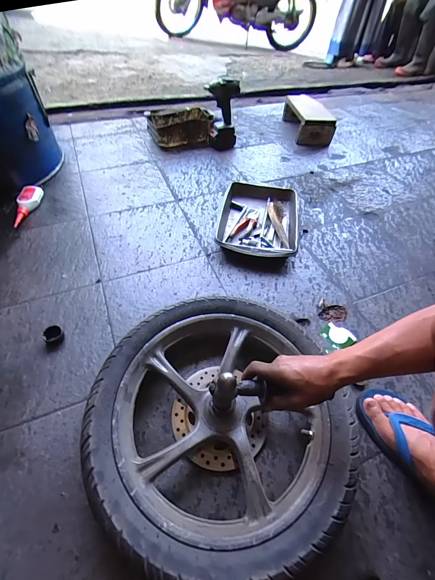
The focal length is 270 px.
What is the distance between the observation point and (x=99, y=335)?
24.51 inches

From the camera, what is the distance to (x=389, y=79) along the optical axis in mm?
2071

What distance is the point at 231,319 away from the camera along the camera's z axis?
22.97 inches

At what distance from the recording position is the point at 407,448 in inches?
18.38

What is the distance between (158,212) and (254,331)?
0.56 meters

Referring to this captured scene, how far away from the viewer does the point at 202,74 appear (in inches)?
82.85

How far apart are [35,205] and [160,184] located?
42.3 cm

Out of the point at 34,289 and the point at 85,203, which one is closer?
the point at 34,289

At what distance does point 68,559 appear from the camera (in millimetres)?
401

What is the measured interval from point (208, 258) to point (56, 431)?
532mm

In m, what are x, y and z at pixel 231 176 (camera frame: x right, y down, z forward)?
(0.055, -0.442, 1.058)

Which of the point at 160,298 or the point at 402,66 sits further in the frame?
the point at 402,66

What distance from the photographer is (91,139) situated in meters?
1.22

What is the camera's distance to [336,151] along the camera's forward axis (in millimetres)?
1197

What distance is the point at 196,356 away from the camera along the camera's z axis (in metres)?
0.65

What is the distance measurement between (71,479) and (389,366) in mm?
538

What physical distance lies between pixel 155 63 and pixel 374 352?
2781mm

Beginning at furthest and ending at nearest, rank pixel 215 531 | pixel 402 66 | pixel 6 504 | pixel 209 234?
1. pixel 402 66
2. pixel 209 234
3. pixel 6 504
4. pixel 215 531

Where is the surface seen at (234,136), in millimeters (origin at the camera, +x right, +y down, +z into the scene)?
(74, -677, 1197)

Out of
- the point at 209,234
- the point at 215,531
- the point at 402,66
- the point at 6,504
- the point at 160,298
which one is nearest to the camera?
the point at 215,531

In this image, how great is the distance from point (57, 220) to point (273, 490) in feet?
3.02

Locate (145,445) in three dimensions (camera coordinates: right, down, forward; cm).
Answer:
(-13.3, 28.8, 50.0)

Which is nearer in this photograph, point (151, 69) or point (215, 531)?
point (215, 531)
